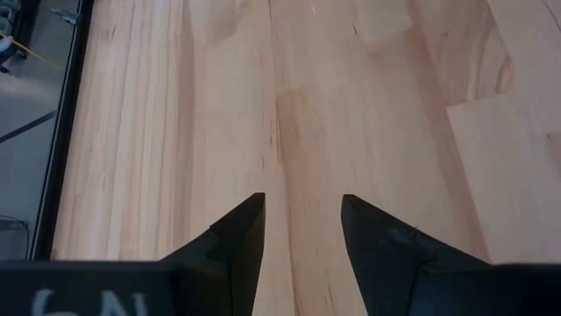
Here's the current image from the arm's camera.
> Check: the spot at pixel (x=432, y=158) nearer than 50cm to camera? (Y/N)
Y
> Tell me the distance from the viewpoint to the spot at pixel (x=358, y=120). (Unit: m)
approx. 0.238m
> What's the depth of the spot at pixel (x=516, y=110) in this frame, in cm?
approx. 18.8cm
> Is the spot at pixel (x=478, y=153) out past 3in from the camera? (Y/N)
Y
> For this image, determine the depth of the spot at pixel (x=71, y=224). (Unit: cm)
approx. 40.0cm
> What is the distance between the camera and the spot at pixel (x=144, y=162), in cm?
approx. 35.8cm
